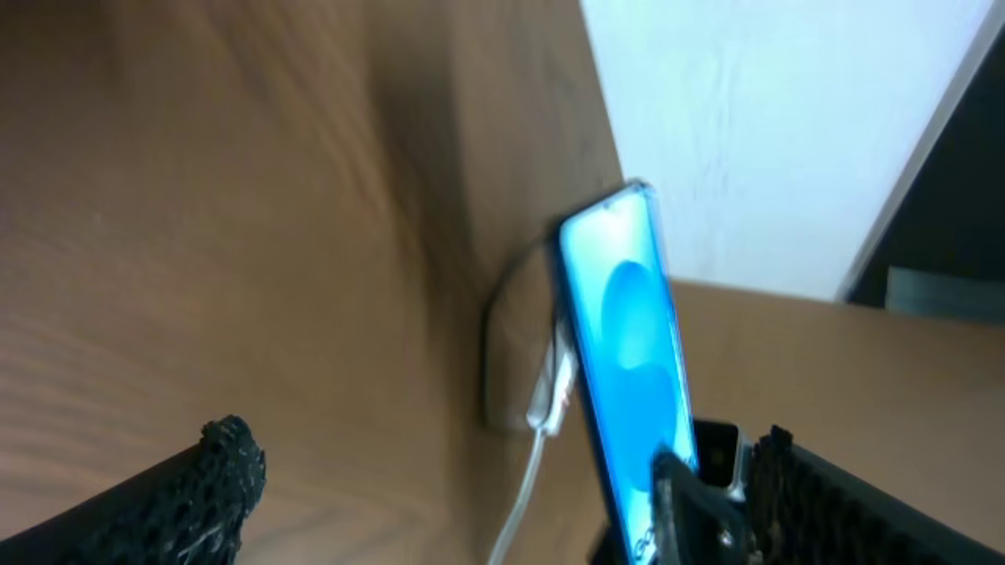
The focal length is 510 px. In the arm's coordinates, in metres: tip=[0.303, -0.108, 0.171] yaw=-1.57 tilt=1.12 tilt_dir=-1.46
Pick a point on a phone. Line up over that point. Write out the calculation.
Phone: at (613, 280)
Going straight down, the gripper lands at: (9, 293)
Gap right in the picture ~ 0.122 m
Gap up in the picture ~ -0.005 m, ignoring height (the point only appears above the landing spot because of the viewpoint)
Picture right, in the arm's axes = (cos(yaw), sin(yaw)) = (cos(-1.57), sin(-1.57)) = (0.001, -1.000)
Picture up, in the arm's axes = (-sin(yaw), cos(yaw)) = (1.000, 0.001)
Move = gap right * picture right + gap up * picture up = 0.122 * (0.001, -1.000) + (-0.005) * (1.000, 0.001) = (-0.005, -0.122) m
Target = tip + move = (0.303, -0.108) + (-0.005, -0.122) = (0.298, -0.230) m
Distance to move = sqrt((-0.005)**2 + (-0.122)**2) = 0.122 m
Lined up before the move (within 0.02 m)? 0.122 >= 0.02, so no
